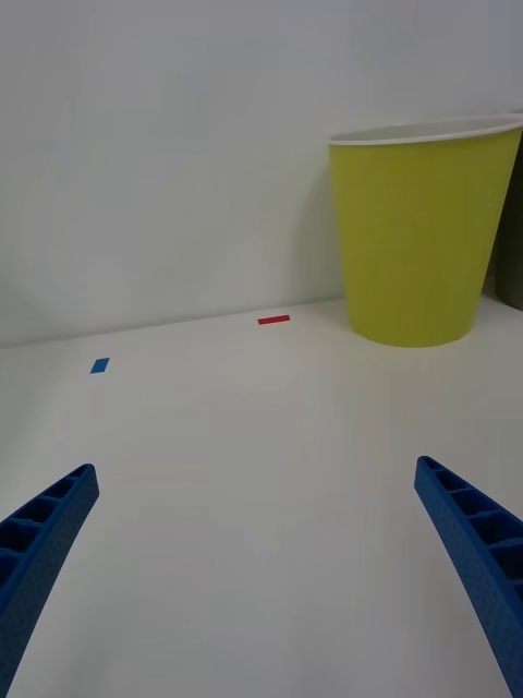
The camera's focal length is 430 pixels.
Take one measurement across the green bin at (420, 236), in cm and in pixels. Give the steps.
Real size ≈ 28.4 cm
Edge pixels: (424, 124), (446, 342)
Apparent size = √((446 - 424)² + (342 - 124)²) = 219 px
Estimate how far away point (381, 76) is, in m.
0.519
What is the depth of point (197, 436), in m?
0.424
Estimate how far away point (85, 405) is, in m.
0.499
